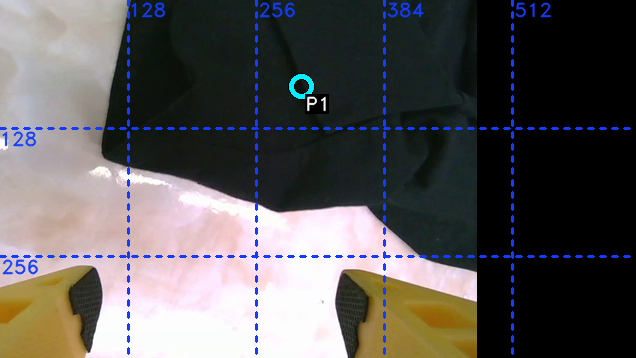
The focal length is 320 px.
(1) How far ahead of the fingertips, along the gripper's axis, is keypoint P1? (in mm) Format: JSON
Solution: {"estimate_mm": 111}
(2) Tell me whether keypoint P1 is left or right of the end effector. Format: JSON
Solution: {"estimate": "right"}
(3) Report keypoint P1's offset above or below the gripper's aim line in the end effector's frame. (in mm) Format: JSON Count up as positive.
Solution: {"up_mm": 36}
